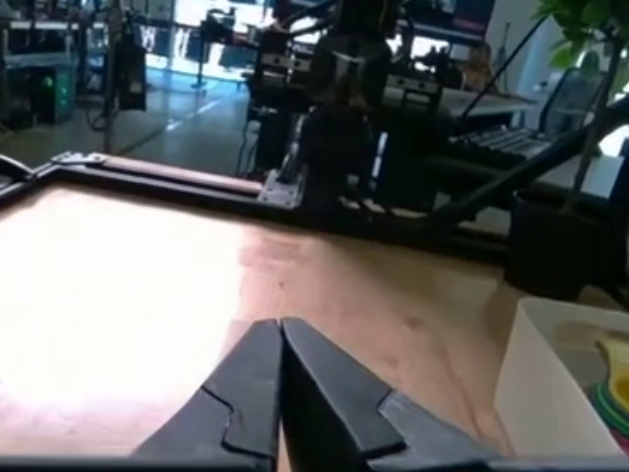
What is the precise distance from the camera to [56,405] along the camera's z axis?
0.326 m

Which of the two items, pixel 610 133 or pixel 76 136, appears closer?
pixel 610 133

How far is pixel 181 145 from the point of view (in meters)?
3.857

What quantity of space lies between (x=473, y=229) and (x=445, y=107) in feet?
1.025

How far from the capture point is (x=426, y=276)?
666mm

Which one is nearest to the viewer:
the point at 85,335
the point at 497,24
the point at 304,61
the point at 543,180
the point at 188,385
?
the point at 188,385

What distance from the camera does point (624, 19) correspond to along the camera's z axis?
1.810 feet

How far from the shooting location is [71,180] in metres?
0.737

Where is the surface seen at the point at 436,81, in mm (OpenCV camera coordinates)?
(124, -160, 613)

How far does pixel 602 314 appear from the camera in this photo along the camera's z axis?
42.2cm

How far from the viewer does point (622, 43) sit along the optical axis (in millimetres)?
575

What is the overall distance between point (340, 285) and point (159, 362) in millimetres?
248

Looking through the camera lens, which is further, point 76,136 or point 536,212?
point 76,136

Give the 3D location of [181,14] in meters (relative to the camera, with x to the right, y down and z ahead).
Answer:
(-1.010, -1.678, 4.170)

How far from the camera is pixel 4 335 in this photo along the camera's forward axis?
0.381 metres

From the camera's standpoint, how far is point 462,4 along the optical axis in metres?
1.515

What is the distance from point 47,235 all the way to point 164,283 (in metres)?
0.161

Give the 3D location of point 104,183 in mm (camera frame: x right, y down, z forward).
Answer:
(-291, -73, 742)

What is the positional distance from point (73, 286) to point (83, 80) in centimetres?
534.8

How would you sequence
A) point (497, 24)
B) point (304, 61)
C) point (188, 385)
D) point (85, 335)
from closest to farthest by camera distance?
1. point (188, 385)
2. point (85, 335)
3. point (304, 61)
4. point (497, 24)

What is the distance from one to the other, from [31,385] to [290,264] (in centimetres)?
32.9

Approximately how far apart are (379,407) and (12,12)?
17.499 ft

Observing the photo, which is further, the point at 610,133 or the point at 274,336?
the point at 610,133
